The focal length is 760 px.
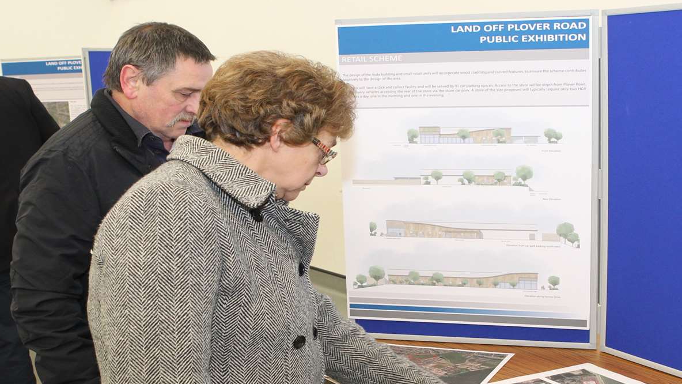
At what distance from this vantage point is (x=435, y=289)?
2.20 meters

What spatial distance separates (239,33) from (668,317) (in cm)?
451

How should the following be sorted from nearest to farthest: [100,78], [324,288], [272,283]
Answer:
[272,283] → [100,78] → [324,288]

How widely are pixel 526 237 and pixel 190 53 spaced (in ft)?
3.33

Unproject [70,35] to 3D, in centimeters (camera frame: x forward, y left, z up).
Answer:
(802, 279, 161)

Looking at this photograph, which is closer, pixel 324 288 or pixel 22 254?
pixel 22 254

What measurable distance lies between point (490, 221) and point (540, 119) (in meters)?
0.31

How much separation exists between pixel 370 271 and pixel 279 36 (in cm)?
340

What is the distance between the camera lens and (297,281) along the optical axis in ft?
4.28

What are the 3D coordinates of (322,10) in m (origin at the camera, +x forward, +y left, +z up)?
(4.91, 0.12, 1.15)

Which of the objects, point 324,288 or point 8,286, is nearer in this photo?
point 8,286

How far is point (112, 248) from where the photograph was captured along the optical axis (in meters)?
1.13

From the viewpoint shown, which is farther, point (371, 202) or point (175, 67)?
point (371, 202)

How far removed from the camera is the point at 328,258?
5289mm

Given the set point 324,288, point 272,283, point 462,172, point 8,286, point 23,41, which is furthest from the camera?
point 23,41

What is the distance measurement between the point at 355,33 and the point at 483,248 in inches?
28.0

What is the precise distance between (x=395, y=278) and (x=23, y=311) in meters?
1.02

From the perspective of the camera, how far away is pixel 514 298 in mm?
2107

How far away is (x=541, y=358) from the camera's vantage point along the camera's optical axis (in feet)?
6.62

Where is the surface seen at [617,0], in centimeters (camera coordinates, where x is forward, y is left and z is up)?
(334, -121, 83)

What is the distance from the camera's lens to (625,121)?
6.32 feet

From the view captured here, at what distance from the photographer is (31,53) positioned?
791 centimetres

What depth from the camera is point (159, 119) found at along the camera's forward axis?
6.29 ft
